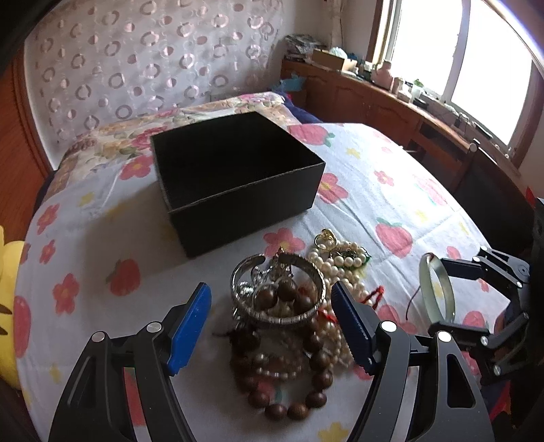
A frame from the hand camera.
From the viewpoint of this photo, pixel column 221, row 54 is 51.7in away.
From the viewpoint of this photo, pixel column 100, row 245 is 6.1in away.
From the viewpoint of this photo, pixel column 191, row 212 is 4.8in away.
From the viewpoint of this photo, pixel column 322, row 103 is 58.2in away.
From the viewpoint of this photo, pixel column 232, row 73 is 59.1in away.
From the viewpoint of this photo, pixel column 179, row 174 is 8.2in away.
